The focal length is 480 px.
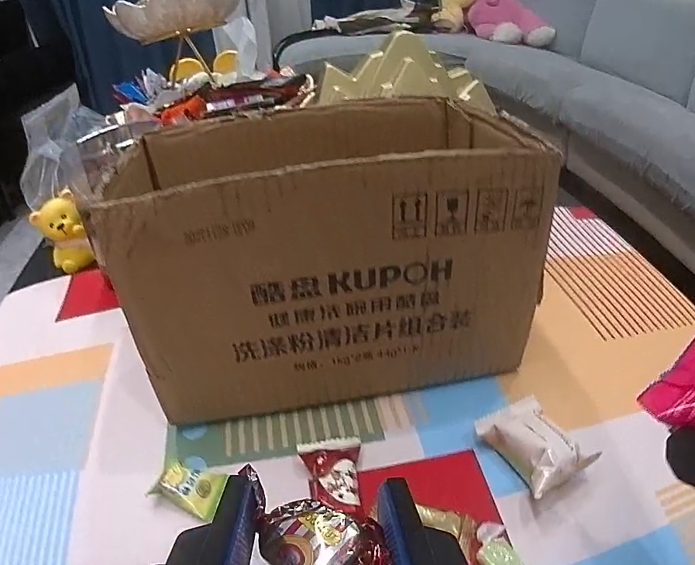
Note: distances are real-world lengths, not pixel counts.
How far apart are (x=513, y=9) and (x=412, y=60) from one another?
213.3 centimetres

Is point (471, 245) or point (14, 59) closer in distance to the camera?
point (471, 245)

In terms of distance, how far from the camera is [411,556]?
7.9 centimetres

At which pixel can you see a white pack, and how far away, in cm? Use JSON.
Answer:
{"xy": [539, 448], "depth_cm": 22.3}

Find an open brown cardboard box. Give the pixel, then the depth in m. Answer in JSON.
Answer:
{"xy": [329, 261], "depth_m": 0.227}

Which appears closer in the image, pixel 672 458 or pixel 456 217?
pixel 672 458

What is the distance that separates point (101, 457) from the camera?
0.258 meters

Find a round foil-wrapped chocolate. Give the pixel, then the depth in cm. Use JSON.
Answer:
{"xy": [321, 544], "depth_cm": 9.4}

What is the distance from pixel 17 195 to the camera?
1886mm

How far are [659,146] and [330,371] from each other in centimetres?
100.0

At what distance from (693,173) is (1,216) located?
8.059 ft

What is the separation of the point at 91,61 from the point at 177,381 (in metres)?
2.609

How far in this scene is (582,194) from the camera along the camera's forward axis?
4.550 feet

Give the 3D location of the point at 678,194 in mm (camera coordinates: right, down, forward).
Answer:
(706, -224, 837)

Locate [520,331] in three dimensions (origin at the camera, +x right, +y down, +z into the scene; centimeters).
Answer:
(10.6, 2.7, 27.9)

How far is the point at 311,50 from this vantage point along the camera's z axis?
71.81 inches

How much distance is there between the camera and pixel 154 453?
261 mm

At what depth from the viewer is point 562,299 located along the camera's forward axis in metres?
0.373

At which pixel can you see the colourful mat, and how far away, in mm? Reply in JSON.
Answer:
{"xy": [27, 401], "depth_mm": 301}

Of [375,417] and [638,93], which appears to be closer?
[375,417]

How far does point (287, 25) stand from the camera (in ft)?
7.799
